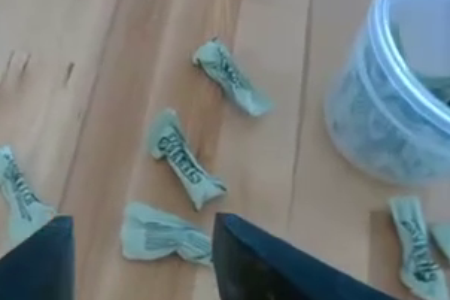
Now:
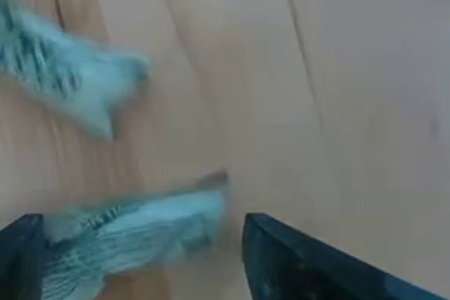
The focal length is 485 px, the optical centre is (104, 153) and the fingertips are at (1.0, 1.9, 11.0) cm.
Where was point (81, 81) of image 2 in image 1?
[199, 181]
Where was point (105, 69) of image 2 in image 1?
[208, 183]
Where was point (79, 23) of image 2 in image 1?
[204, 162]
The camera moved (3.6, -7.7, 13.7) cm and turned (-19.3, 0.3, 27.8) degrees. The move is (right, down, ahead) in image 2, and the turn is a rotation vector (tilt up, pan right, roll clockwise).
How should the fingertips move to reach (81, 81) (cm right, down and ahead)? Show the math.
Match in image 1: (199, 181)
Lens distortion: small
Without the rotation = (199, 181) rotated by (19.3, -0.3, -27.8) degrees = (163, -30)
Parallax in y = -30 - 81 = -111 px
Pixels from centre = -30 - 153 = -183 px
Depth = (focal length * move down - pixels from centre * move ahead) / parallax = (485 * (-7.7) - (-183) * 13.7) / (-111) = (-3734.5 - (-2507.1)) / (-111) = -1227.4 / (-111) = 11.1 cm
Right of the camera = (x - centre x) * depth / focal length = (81 - 104) * 11.1 / 485 = -0.5 cm
Down from the camera = (y - centre y) * depth / focal length = (81 - 153) * 11.1 / 485 = -1.6 cm
Offset = (right, down, depth) - fingertips = (-0.5, -1.6, 11.1) - (1.0, 1.9, 11.0) = (-1.5, -3.5, 0.1) cm
Between the fingers? no
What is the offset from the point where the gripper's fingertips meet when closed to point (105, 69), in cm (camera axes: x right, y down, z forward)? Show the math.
Match in image 1: (208, 183)
Lens distortion: small
Without the rotation = (208, 183) rotated by (19.3, -0.3, -27.8) degrees = (172, -33)
Parallax in y = -33 - 69 = -102 px
Pixels from centre = -33 - 153 = -186 px
Depth = (focal length * move down - pixels from centre * move ahead) / parallax = (485 * (-7.7) - (-186) * 13.7) / (-102) = (-3734.5 - (-2548.2)) / (-102) = -1186.3 / (-102) = 11.6 cm
Right of the camera = (x - centre x) * depth / focal length = (105 - 104) * 11.6 / 485 = 0.0 cm
Down from the camera = (y - centre y) * depth / focal length = (69 - 153) * 11.6 / 485 = -2.0 cm
Offset = (right, down, depth) - fingertips = (0.0, -2.0, 11.6) - (1.0, 1.9, 11.0) = (-1.0, -3.9, 0.6) cm
Between the fingers? no
